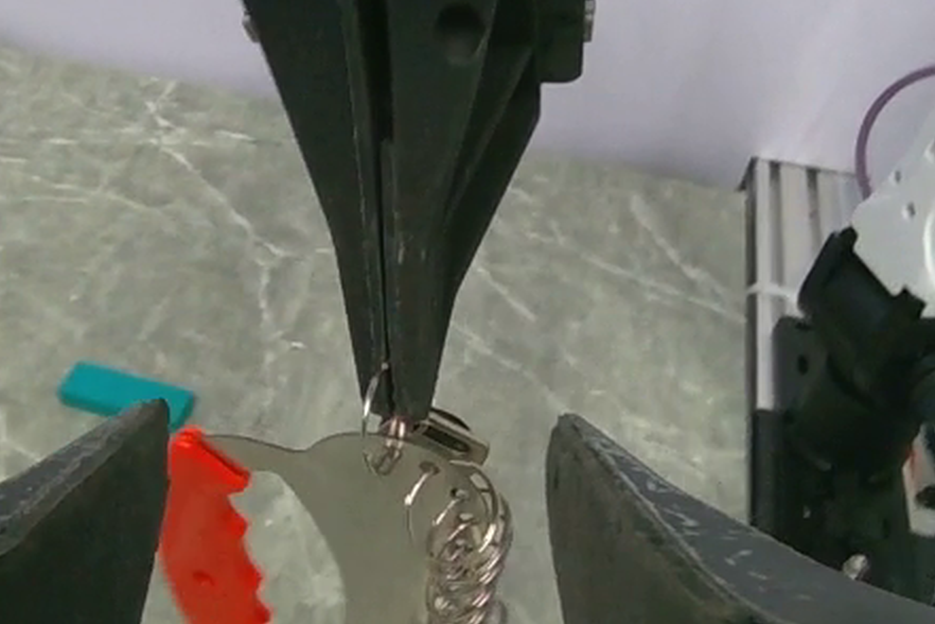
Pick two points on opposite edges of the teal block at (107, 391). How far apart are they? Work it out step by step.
Real size ≈ 7.9 cm
Edges: (61, 380), (189, 412)
Size in the image = √((189 − 61)² + (412 − 380)²) = 132 px
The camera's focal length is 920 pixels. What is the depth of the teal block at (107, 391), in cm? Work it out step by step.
Depth = focal length × real size ÷ size in the image = 920 × 7.9 ÷ 132 = 55.1 cm
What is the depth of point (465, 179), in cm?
18.2
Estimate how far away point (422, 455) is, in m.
0.189
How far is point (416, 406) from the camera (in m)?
0.187
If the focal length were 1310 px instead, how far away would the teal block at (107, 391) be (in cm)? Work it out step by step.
Depth = focal length × real size ÷ size in the image = 1310 × 7.9 ÷ 132 = 78.4 cm
